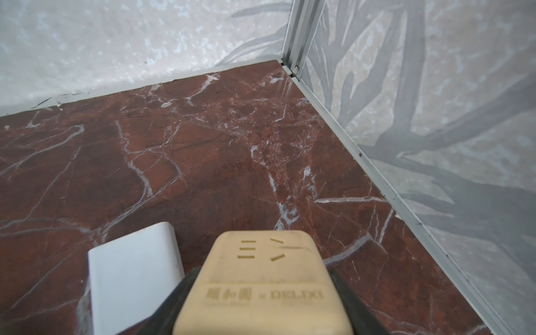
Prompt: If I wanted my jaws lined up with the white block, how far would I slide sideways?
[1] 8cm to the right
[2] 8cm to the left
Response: [2] 8cm to the left

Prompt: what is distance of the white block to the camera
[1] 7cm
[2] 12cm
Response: [2] 12cm

